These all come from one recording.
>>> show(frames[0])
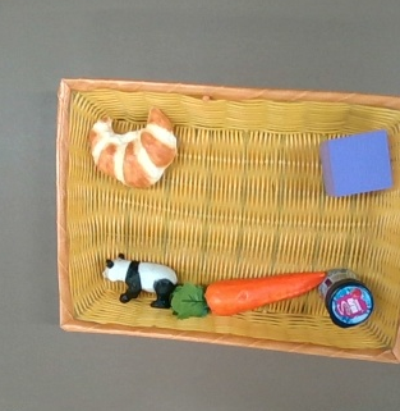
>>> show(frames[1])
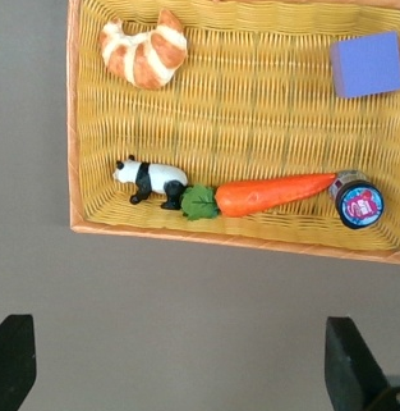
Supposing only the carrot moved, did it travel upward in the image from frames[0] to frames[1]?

Yes.

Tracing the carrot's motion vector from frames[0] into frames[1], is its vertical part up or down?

Up.

